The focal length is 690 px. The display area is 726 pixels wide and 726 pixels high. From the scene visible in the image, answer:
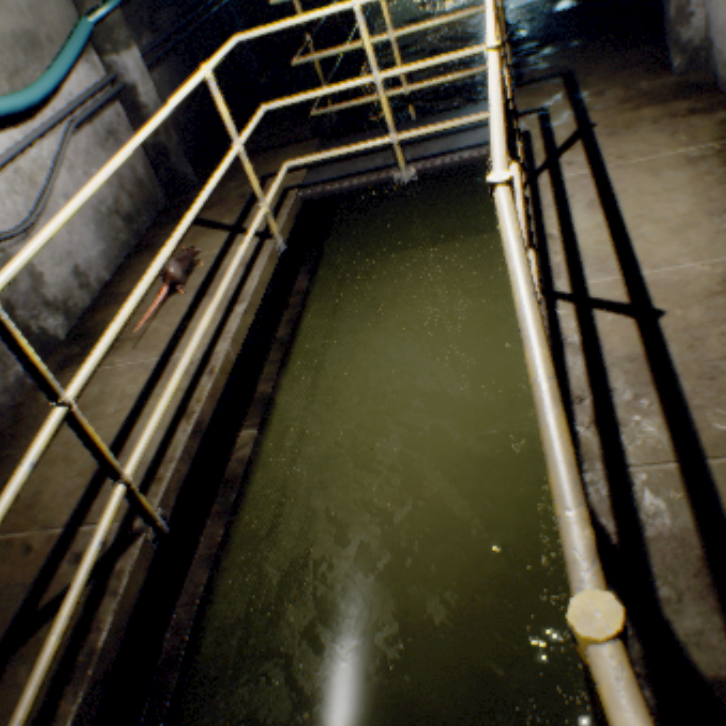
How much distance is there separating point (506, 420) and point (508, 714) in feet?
5.81

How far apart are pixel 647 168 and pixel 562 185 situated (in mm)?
516

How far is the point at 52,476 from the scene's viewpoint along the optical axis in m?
3.58

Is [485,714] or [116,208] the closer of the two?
[485,714]

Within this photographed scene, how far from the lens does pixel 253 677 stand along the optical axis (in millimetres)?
3471

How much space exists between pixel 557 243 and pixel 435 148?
1.98m

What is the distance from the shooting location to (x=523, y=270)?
1494 mm

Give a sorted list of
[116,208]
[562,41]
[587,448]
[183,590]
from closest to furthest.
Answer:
[587,448] → [183,590] → [116,208] → [562,41]

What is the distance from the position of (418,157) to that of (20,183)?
9.41ft

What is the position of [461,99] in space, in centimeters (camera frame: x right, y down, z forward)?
(132, -351, 900)

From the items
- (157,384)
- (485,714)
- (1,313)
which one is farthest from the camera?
(157,384)

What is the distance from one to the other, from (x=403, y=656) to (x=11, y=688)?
5.47ft

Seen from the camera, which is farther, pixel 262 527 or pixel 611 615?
pixel 262 527

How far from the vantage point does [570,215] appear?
4.01m

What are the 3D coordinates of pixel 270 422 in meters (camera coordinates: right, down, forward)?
(-0.62, 0.40, 4.70)

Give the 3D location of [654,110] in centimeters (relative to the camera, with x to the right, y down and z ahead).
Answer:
(206, -179, 475)

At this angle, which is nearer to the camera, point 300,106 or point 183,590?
point 183,590

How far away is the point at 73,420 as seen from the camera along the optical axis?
2.70 m

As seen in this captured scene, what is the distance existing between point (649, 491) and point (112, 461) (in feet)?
6.88

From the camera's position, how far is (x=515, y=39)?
699cm

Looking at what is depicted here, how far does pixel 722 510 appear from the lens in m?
2.28

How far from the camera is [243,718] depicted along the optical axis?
3.32 metres

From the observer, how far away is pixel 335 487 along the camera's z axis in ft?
14.1
